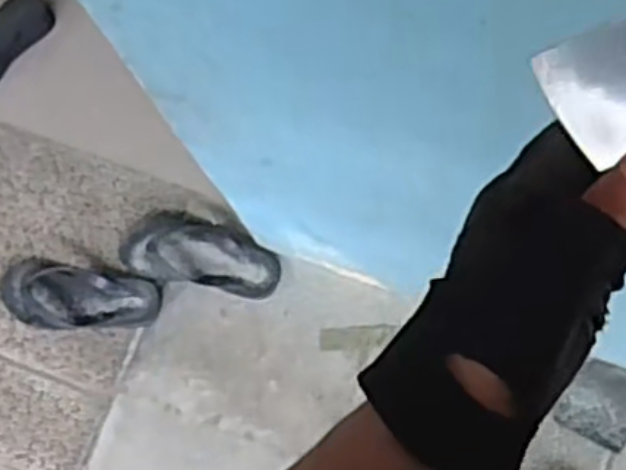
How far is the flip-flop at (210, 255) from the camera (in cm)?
160.5
